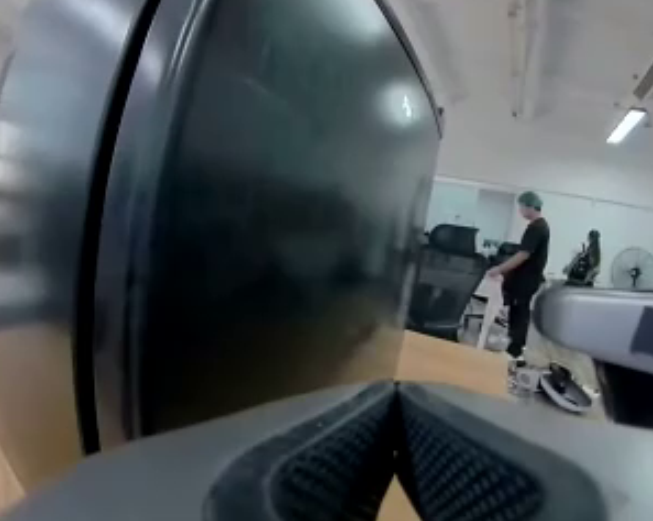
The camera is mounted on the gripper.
### Measure the straight-line distance from the fridge at <198, 183> to the spot at pixel <269, 341>. Use a full sentence.
The distance separating the fridge at <198, 183> and the spot at pixel <269, 341> is roughly 3.9 in.

### Distance from the spot at pixel <592, 95> to the spot at pixel <155, 100>? Use a full sentence.
The spot at pixel <592, 95> lies at a distance from the spot at pixel <155, 100> of about 224.0 in.

### closer to camera: the spot at pixel <592, 95> or the fridge at <198, 183>? Use a full sentence.
In this photo, of the spot at pixel <592, 95> and the fridge at <198, 183>, the one closer to the camera is the fridge at <198, 183>.

### The spot at pixel <269, 341> — depth? Use a full sentence.
The scene depth at the spot at pixel <269, 341> is 7.4 in.

### The spot at pixel <643, 172> — depth? Use a full sentence.
The distance between the lens and the spot at pixel <643, 172> is 155.0 in.

### In this photo, does the spot at pixel <214, 201> lie less than 8 in from the point the shot was taken from? (Y/N)
Y

### How far back from the lens is the spot at pixel <84, 207>? Use a full sentence.
Along the camera's viewing axis, the spot at pixel <84, 207> is 4.6 in out.

### Any idea how far the spot at pixel <119, 344> is from the spot at pixel <84, 207>? Reply in plain English.
Straight-line distance, the spot at pixel <119, 344> to the spot at pixel <84, 207>: 2.0 in.

